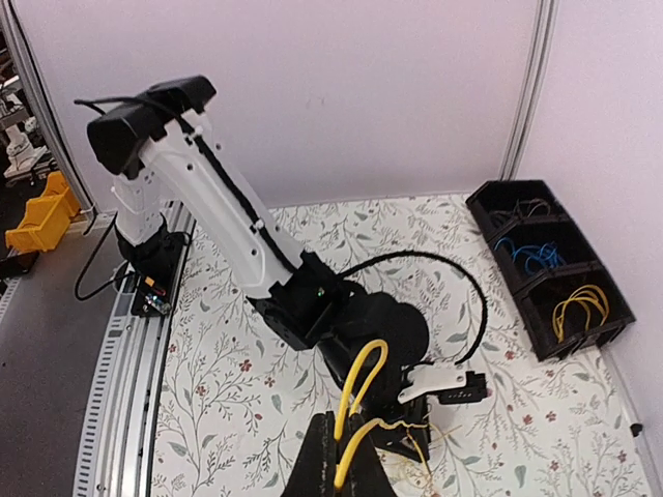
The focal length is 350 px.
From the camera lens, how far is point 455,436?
40.2 cm

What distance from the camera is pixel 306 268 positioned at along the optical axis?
1.137 ft

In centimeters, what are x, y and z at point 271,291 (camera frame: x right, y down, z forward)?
(-5.6, 4.2, 32.0)

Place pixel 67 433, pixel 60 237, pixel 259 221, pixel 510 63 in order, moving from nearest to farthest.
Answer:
pixel 259 221, pixel 67 433, pixel 510 63, pixel 60 237

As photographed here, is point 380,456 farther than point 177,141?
Yes

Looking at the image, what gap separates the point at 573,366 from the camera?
1.470 feet

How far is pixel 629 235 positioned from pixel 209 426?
2.275 feet

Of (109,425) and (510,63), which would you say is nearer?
(109,425)

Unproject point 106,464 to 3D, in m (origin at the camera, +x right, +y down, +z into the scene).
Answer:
(-0.324, 0.312, 0.365)

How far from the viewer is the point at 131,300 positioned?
0.570m

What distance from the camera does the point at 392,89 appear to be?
0.632 meters

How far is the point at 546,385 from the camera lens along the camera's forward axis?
1.424 feet

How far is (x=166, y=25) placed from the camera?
49.5 cm

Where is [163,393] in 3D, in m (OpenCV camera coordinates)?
(-0.253, 0.220, 0.453)

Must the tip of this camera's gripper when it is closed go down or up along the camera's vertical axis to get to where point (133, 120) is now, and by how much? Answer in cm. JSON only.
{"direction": "up", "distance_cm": 15.4}

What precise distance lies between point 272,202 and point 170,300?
0.343m

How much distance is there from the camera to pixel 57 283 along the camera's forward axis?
0.603 metres

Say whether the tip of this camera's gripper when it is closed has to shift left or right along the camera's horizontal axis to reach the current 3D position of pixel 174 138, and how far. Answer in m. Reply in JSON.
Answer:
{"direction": "left", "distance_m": 0.135}

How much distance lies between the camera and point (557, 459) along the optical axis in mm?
354

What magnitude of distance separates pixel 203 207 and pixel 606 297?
2.002 ft

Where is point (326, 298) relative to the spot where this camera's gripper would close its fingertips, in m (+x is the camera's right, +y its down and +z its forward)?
(-0.007, 0.001, 0.261)

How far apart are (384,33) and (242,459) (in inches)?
27.83

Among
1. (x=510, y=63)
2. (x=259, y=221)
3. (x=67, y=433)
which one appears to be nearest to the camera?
(x=259, y=221)

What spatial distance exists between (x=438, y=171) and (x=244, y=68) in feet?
1.558

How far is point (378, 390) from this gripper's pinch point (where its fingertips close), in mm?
275

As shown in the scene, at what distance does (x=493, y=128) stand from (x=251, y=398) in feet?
2.331

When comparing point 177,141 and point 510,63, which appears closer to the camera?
point 177,141
